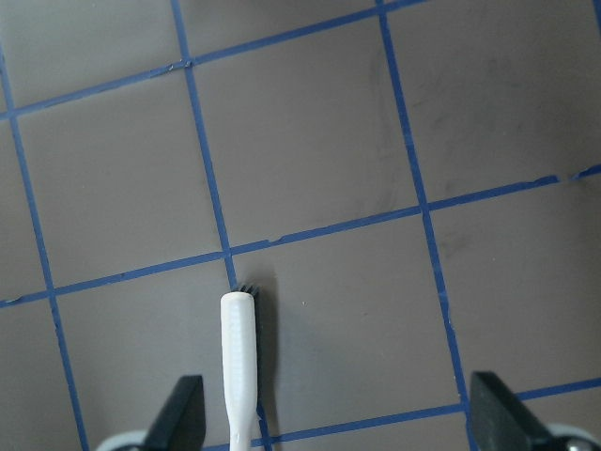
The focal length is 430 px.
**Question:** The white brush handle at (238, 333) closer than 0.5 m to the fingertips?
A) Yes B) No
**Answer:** A) Yes

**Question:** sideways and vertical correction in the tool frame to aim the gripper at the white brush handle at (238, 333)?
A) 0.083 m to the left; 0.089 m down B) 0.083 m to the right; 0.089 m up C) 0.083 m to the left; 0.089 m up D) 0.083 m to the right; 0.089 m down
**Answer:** A) 0.083 m to the left; 0.089 m down

